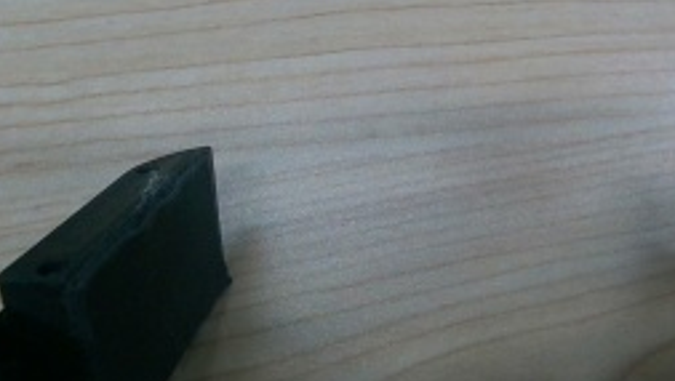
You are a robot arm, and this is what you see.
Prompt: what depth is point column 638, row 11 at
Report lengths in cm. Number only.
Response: 11.6

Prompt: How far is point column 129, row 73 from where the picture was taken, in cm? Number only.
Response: 12.4

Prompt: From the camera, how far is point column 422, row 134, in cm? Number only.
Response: 11.1

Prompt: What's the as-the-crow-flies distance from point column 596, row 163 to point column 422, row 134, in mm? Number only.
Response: 33

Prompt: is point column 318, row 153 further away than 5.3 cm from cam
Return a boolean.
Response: True

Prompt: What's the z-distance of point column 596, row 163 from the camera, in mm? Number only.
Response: 104

